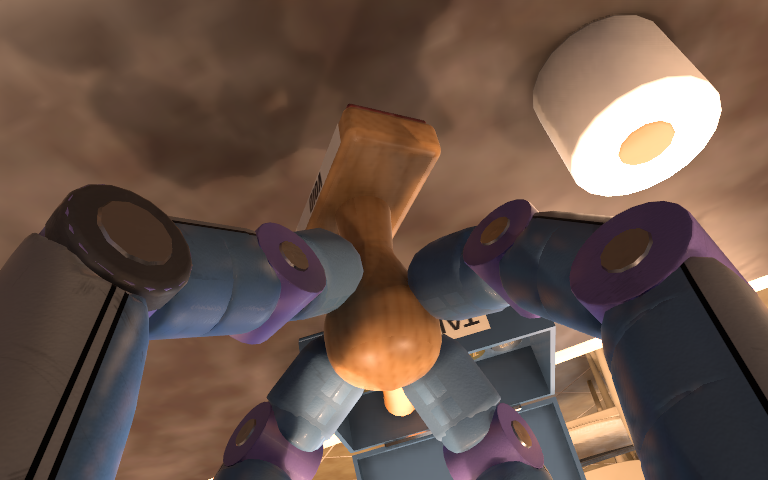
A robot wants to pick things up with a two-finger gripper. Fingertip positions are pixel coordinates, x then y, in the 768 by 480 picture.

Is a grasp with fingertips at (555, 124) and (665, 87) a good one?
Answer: No

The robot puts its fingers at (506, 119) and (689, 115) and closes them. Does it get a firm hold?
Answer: Yes

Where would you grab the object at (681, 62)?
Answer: [[530, 155], [704, 30]]

